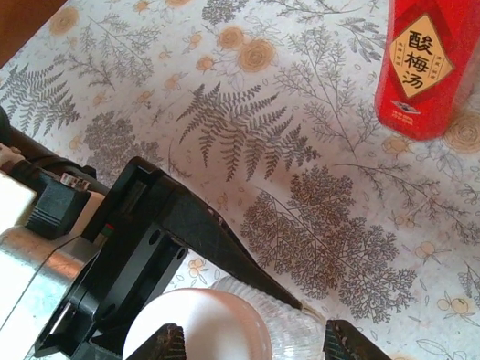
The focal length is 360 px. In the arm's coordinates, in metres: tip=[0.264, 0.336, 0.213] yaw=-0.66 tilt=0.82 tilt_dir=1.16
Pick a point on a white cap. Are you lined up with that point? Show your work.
White cap: pixel (202, 358)
Spot straight below the gripper: (255, 339)
Error right in the picture ≈ -0.015 m
Error up in the picture ≈ -0.005 m
Picture right, in the arm's axes = (cos(yaw), sin(yaw)) = (cos(-0.66), sin(-0.66)) = (0.790, -0.613)
Picture up, in the arm's axes = (-sin(yaw), cos(yaw)) = (0.613, 0.790)
Move = error right * picture right + error up * picture up = -0.015 * (0.790, -0.613) + (-0.005) * (0.613, 0.790) = (-0.015, 0.005) m
Goal = tip + move = (0.264, 0.336) + (-0.015, 0.005) = (0.249, 0.341) m
Length of the move = sqrt((-0.015)^2 + 0.005^2) = 0.016 m
Lined up (within 0.02 m)? 0.016 < 0.02, so yes
